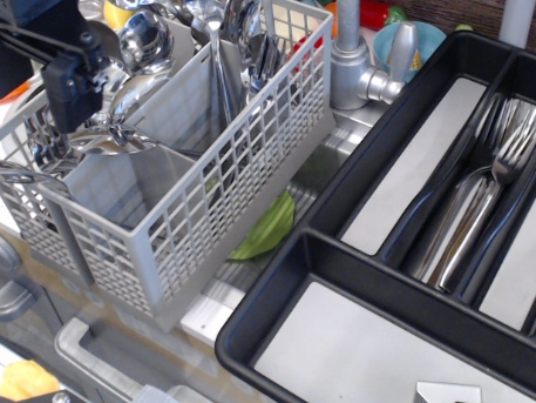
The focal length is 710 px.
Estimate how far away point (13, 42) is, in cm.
36.3
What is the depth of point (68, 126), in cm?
37.0
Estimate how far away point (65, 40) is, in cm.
33.2
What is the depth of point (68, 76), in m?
0.344
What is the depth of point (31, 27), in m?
0.336
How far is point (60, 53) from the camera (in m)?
0.342
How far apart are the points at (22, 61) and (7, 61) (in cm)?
1.1
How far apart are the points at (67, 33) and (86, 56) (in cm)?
1.4
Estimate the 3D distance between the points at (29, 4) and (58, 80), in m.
0.038
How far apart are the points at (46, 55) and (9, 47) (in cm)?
5.6
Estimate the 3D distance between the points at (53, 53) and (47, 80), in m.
0.014
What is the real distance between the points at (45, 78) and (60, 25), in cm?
2.8
